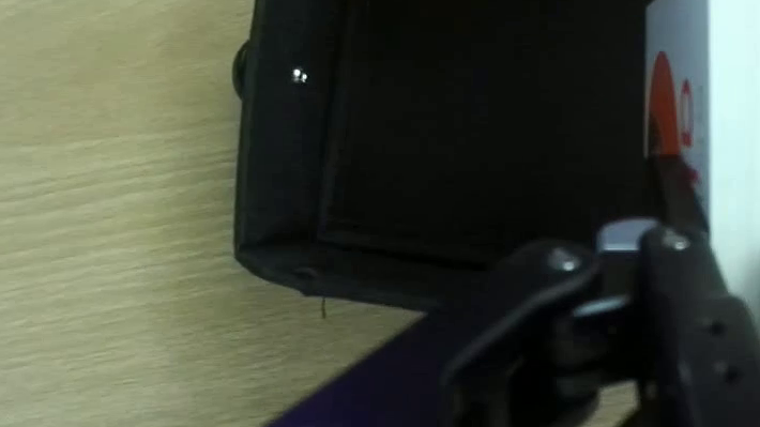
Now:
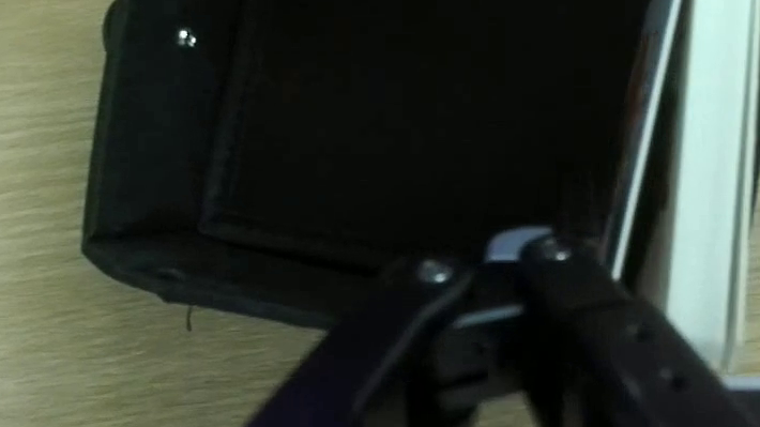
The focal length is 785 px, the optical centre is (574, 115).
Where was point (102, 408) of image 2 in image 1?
[250, 408]
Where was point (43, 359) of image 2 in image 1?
[199, 367]
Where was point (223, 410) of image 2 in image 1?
hidden
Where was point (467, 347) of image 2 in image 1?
on the gripper
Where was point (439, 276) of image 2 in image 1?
on the gripper
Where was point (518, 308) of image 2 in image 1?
on the gripper
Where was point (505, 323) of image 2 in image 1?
on the gripper
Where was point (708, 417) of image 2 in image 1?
on the gripper
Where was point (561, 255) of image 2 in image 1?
on the gripper
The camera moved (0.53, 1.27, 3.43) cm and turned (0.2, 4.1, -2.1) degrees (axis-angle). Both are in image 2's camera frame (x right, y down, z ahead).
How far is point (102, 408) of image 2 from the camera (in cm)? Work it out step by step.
Same point in image 1: (250, 408)
Lens distortion: small
With the camera's turn undone = (250, 408) rotated by (-0.2, -4.1, 2.1) degrees = (171, 408)
Disparity in x = 171 − 102 = 69 px
Pixels from centre = 171 − 574 = -403 px
Depth = (focal length × move right − pixels from centre × move ahead) ÷ disparity = (785 × 0.53 − (-403) × 3.43) ÷ 69 = (416.05 − (-1382.29)) ÷ 69 = 1798.34 ÷ 69 = 26.1 cm
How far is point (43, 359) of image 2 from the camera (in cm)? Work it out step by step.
Same point in image 1: (199, 367)
Lens distortion: small
With the camera's turn undone = (199, 367) rotated by (-0.2, -4.1, 2.1) degrees = (117, 364)
Disparity in x = 117 − 43 = 74 px
Pixels from centre = 117 − 574 = -457 px
Depth = (focal length × move right − pixels from centre × move ahead) ÷ disparity = (785 × 0.53 − (-457) × 3.43) ÷ 74 = (416.05 − (-1567.51)) ÷ 74 = 1983.56 ÷ 74 = 26.8 cm
